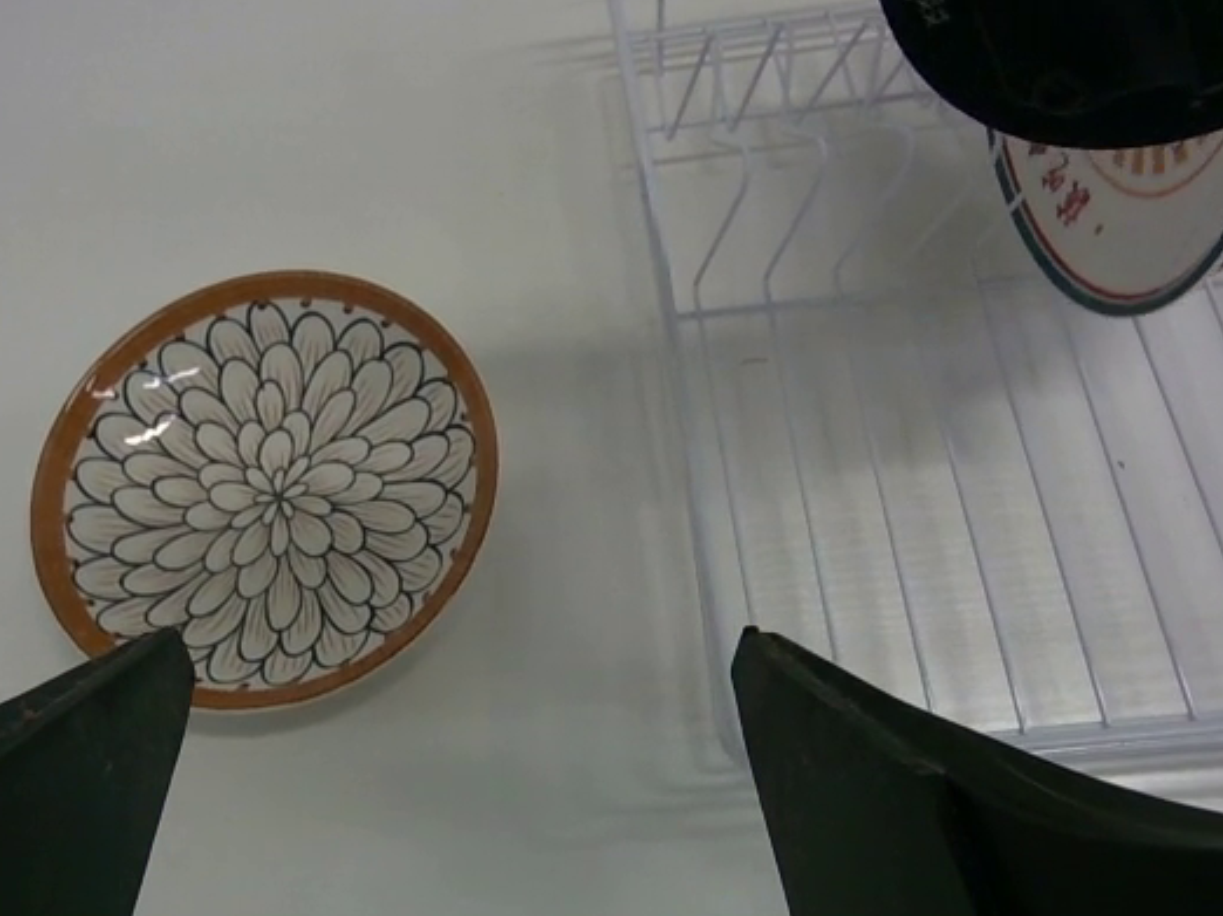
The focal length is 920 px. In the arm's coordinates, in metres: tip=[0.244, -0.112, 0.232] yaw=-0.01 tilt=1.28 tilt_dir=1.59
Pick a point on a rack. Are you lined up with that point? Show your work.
Rack: pixel (966, 481)
Where the gripper would land if it went straight down: (525, 817)
Error right in the image ≈ 0.190 m
Error up in the image ≈ 0.132 m
Image right, in the arm's axes = (cos(yaw), sin(yaw)) = (cos(-0.01), sin(-0.01)) = (1.000, -0.010)
Image up, in the arm's axes = (-sin(yaw), cos(yaw)) = (0.010, 1.000)
Move = error right · image right + error up · image up = 0.190 · (1.000, -0.010) + 0.132 · (0.010, 1.000) = (0.191, 0.130) m
Target = tip + move = (0.244, -0.112) + (0.191, 0.130) = (0.435, 0.018) m
Length of the move = √(0.191² + 0.130²) = 0.231 m
Lined up (within 0.02 m)? 0.231 ≥ 0.02, so no
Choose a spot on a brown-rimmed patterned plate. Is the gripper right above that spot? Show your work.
Brown-rimmed patterned plate: pixel (268, 469)
Where the gripper would land if it went straight down: (525, 817)
Error right in the image ≈ -0.115 m
Error up in the image ≈ 0.153 m
Image right, in the arm's axes = (cos(yaw), sin(yaw)) = (cos(-0.01), sin(-0.01)) = (1.000, -0.010)
Image up, in the arm's axes = (-sin(yaw), cos(yaw)) = (0.010, 1.000)
Move = error right · image right + error up · image up = -0.115 · (1.000, -0.010) + 0.153 · (0.010, 1.000) = (-0.113, 0.154) m
Target = tip + move = (0.244, -0.112) + (-0.113, 0.154) = (0.131, 0.042) m
Length of the move = √((-0.113)² + 0.154²) = 0.191 m
Lined up (within 0.02 m)? 0.191 ≥ 0.02, so no
